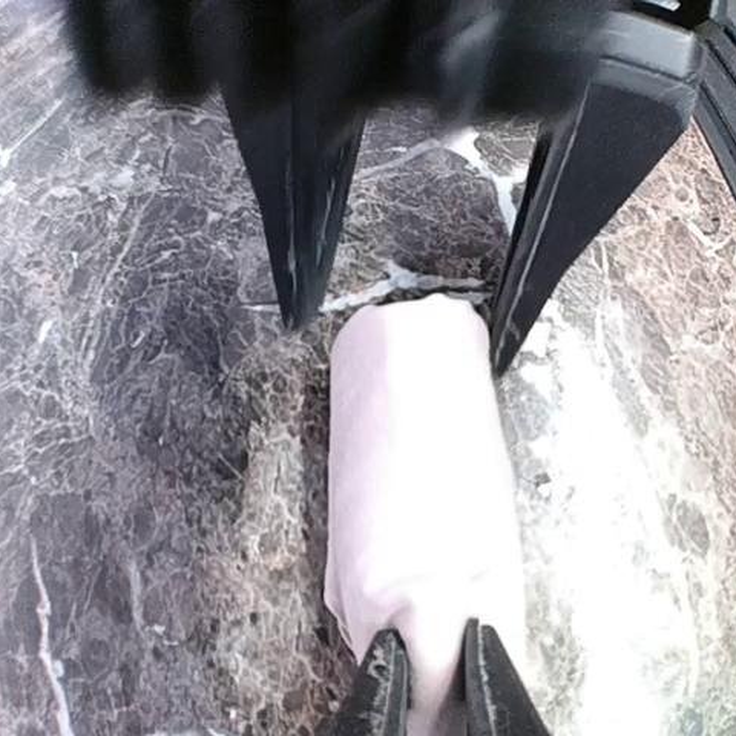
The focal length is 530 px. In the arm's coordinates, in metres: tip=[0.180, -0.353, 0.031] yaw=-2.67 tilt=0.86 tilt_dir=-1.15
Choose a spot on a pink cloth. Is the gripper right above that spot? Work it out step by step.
Pink cloth: pixel (425, 555)
Going straight down, the gripper lands at: (431, 640)
Error right in the image ≈ -0.002 m
Error up in the image ≈ 0.018 m
Image right, in the arm's axes = (cos(yaw), sin(yaw)) = (cos(-2.67), sin(-2.67)) = (-0.891, -0.454)
Image up, in the arm's axes = (-sin(yaw), cos(yaw)) = (0.454, -0.891)
Move = error right · image right + error up · image up = -0.002 · (-0.891, -0.454) + 0.018 · (0.454, -0.891) = (0.010, -0.015) m
Target = tip + move = (0.180, -0.353) + (0.010, -0.015) = (0.190, -0.368) m
Distance to move = √(0.010² + (-0.015)²) = 0.018 m
Lined up (within 0.02 m)? 0.018 < 0.02, so yes
